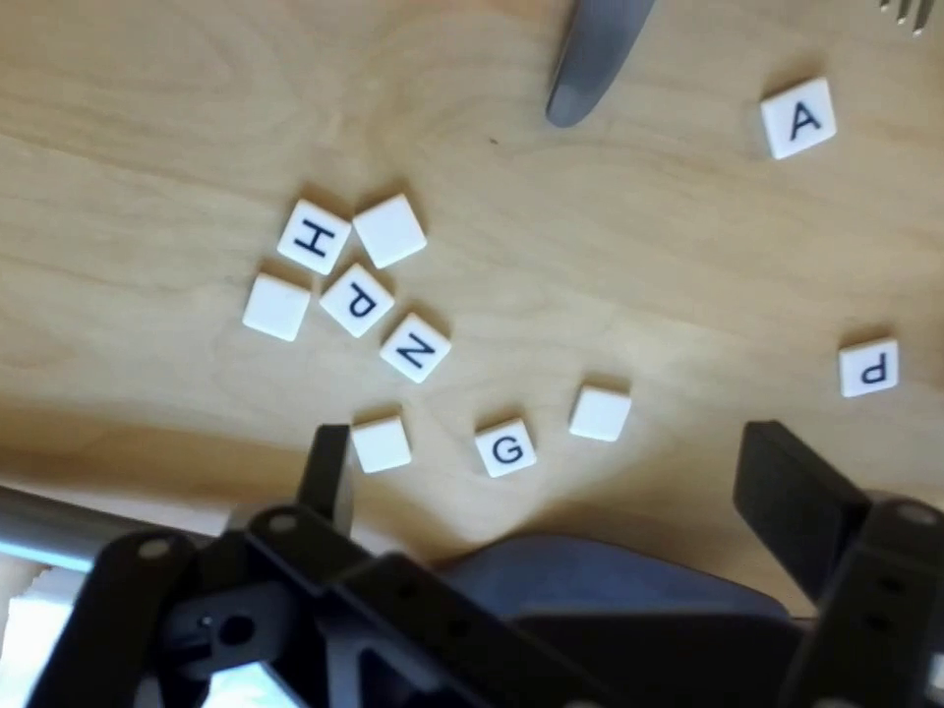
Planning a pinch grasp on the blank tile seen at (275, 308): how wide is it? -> 1.9 cm.
